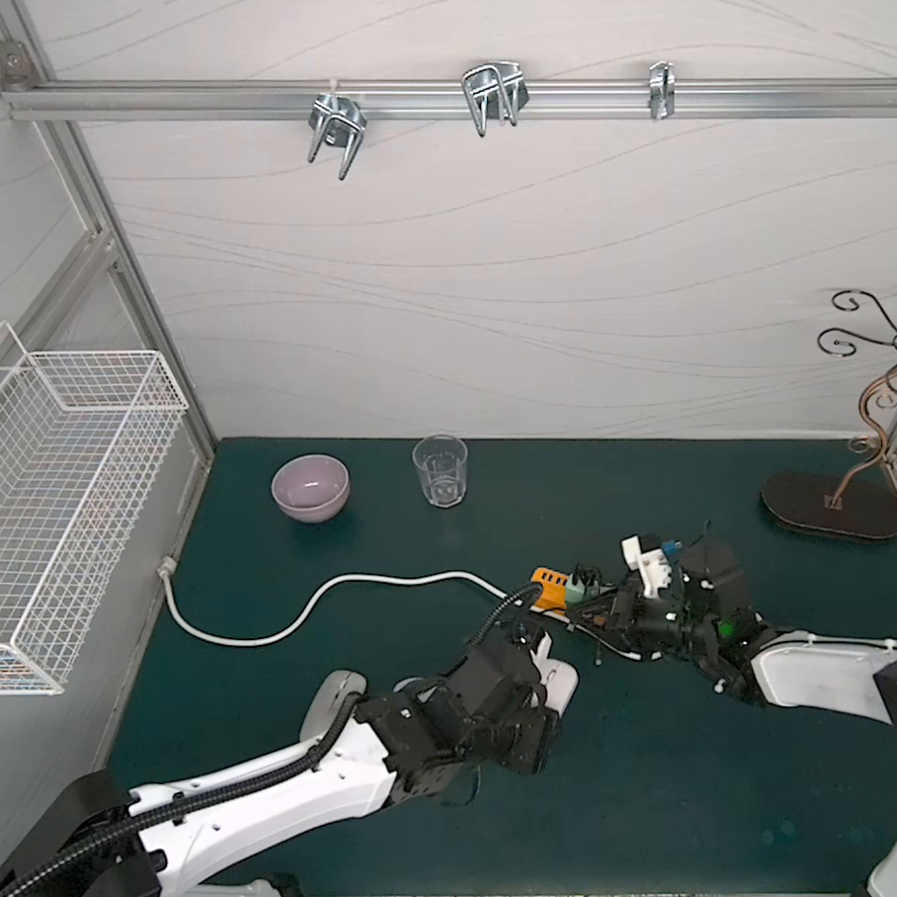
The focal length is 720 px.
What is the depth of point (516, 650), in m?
0.659
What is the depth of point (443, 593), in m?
1.048
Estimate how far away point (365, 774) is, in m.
0.540
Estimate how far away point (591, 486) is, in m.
1.165
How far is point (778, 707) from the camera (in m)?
0.686
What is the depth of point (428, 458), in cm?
115.0
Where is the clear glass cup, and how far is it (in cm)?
(442, 459), 116.0 cm
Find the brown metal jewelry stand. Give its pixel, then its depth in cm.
(868, 499), 111.8 cm
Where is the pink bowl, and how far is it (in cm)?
(312, 489), 113.0 cm
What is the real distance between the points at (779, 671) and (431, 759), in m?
0.330
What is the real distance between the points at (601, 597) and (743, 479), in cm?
43.5
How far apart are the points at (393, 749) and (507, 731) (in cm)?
15.8
